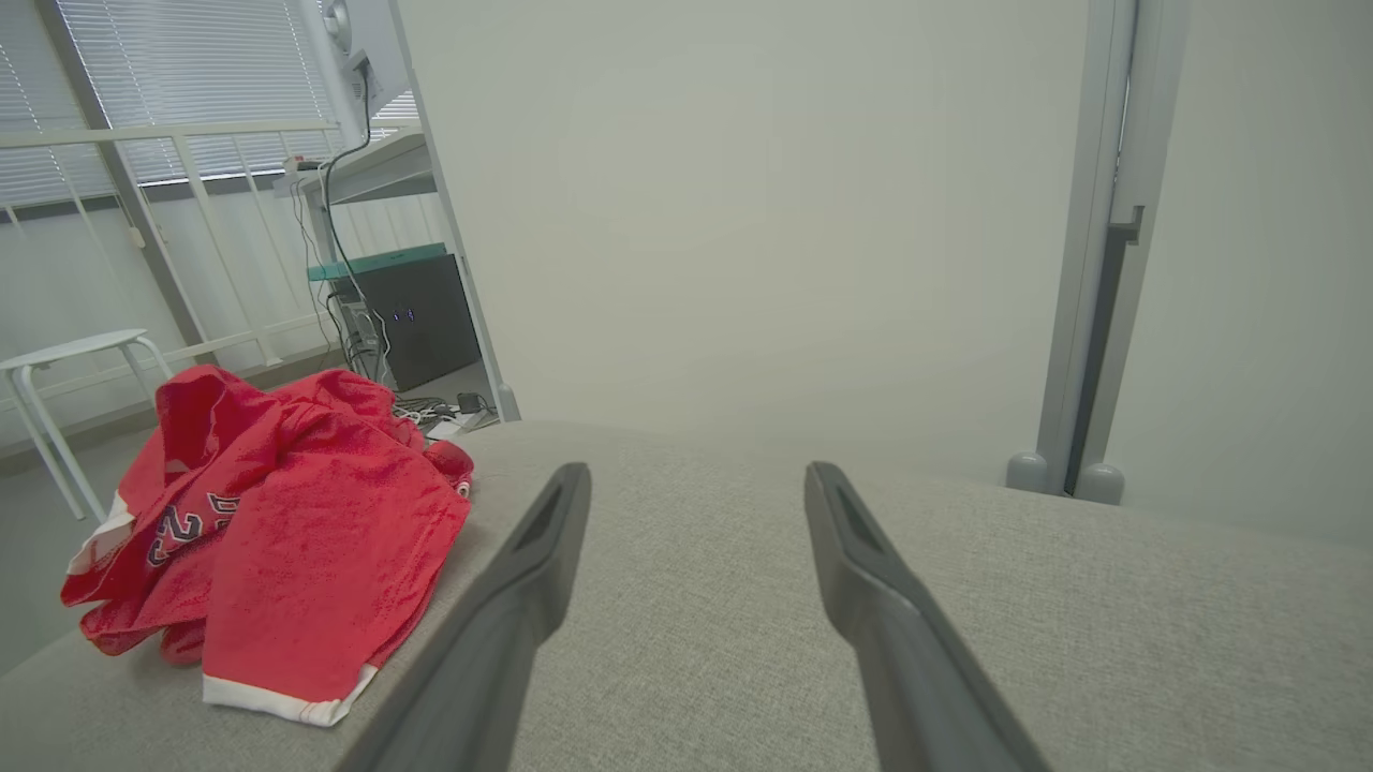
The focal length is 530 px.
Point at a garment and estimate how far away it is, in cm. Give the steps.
Pixel: (280, 515)
Edge pixels: (204, 678), (350, 372)
Size in the image = sqrt((350 - 204)^2 + (678 - 372)^2) = 339 px
Physical size: about 17.7 cm
Depth = focal length * physical size / size in the image = 530 * 17.7 / 339 = 27.7 cm
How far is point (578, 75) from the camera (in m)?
0.720
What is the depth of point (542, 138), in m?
0.798
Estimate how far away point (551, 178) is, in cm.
81.9
